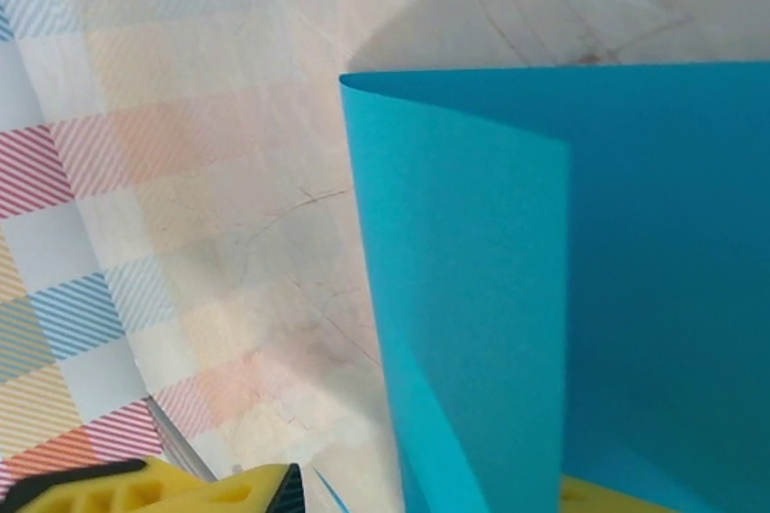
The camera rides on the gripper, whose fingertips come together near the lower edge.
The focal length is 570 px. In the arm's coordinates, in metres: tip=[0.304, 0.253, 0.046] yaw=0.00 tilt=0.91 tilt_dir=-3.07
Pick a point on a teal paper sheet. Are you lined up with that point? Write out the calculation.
Teal paper sheet: pixel (609, 251)
Spot straight below the gripper: (540, 396)
Gap right in the image ≈ 0.011 m
Gap up in the image ≈ 0.038 m
Image right, in the arm's axes = (cos(yaw), sin(yaw)) = (cos(0.00), sin(0.00)) = (1.000, 0.000)
Image up, in the arm's axes = (-sin(yaw), cos(yaw)) = (0.000, 1.000)
Move = gap right × image right + gap up × image up = 0.011 × (1.000, 0.000) + 0.038 × (0.000, 1.000) = (0.011, 0.038) m
New position = tip + move = (0.304, 0.253) + (0.011, 0.038) = (0.315, 0.291) m
Length of the move = √(0.011² + 0.038²) = 0.040 m
Lined up (within 0.02 m)? 0.040 ≥ 0.02, so no
